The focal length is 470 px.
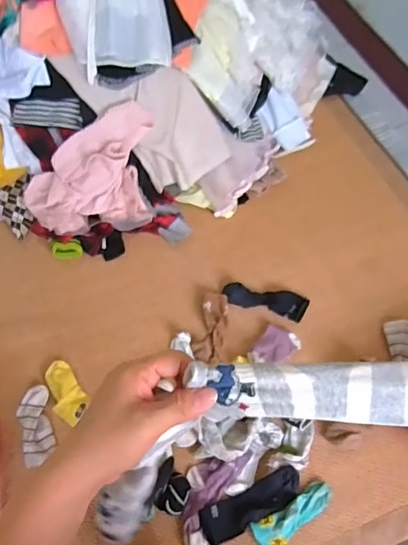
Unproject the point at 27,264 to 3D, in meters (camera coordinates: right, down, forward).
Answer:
(-0.406, -0.015, 1.080)

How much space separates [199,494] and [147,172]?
0.69m

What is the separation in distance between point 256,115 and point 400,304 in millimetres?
571

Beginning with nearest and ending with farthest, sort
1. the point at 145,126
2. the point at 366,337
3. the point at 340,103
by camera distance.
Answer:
the point at 366,337 < the point at 145,126 < the point at 340,103

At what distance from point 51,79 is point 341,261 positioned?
75.6 cm

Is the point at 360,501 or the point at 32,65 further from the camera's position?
the point at 32,65

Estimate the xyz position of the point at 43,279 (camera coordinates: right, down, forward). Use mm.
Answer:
(-365, 18, 1065)

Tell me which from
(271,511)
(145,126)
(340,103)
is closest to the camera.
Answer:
(271,511)

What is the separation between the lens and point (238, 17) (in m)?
1.19

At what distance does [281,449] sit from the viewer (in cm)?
86.8

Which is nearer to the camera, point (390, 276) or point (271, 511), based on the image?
point (271, 511)

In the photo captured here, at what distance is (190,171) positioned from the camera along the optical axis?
1.13 m

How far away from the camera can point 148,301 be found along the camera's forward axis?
105.0 cm

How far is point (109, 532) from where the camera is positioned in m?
0.39

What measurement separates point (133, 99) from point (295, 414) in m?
0.89

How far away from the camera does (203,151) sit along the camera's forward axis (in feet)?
3.75

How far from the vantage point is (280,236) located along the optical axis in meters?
1.12

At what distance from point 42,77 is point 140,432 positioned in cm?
97.5

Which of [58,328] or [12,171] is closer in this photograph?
[58,328]

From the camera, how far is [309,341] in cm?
98.6

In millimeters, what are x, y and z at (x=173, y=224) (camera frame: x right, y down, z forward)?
(-73, -107, 1122)

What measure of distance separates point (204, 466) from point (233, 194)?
617mm

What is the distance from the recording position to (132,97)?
1.07m
